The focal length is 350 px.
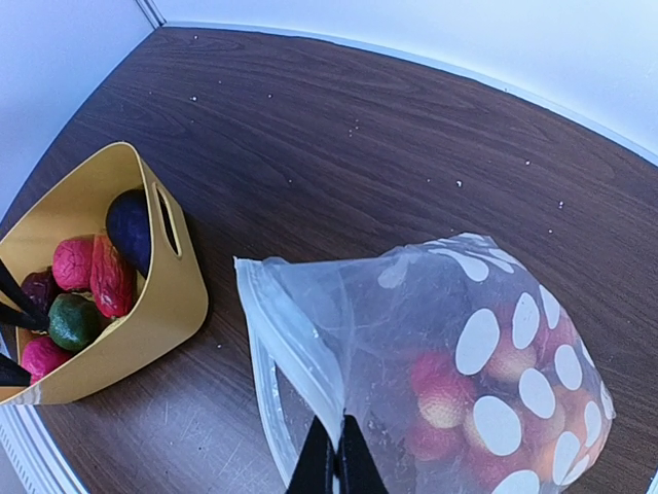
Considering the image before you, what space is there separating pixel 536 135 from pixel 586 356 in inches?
9.69

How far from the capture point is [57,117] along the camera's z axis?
57.9cm

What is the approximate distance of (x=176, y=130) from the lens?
46.3 centimetres

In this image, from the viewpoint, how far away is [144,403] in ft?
1.021

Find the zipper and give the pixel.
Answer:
(289, 336)

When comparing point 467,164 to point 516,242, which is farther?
point 467,164

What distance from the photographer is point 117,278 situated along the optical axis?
0.332 metres

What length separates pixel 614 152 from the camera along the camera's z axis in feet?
1.027

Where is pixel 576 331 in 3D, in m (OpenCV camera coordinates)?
(0.218, 0.078, 0.255)

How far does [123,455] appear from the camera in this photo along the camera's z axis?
29.1 cm

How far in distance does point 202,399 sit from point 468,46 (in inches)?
20.18

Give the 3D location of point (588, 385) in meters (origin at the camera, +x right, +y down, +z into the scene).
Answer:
(0.222, 0.122, 0.231)

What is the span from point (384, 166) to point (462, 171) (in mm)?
83

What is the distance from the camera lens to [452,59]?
0.408m

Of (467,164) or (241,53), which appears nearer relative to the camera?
(467,164)

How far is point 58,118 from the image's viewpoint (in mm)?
582

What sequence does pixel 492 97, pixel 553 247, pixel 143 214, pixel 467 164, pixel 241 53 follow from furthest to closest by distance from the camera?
pixel 241 53
pixel 492 97
pixel 467 164
pixel 143 214
pixel 553 247

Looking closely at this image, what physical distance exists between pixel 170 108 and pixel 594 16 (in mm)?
592
